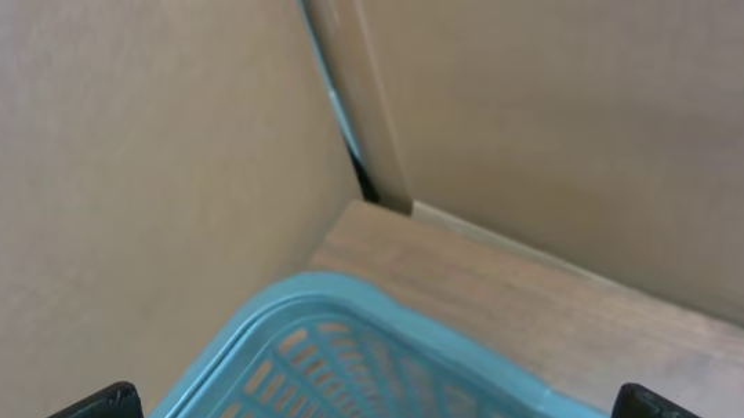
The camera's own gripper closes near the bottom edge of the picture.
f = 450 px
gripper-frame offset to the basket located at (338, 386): 2.7 centimetres to the left, 22.3 centimetres down and 24.4 centimetres forward
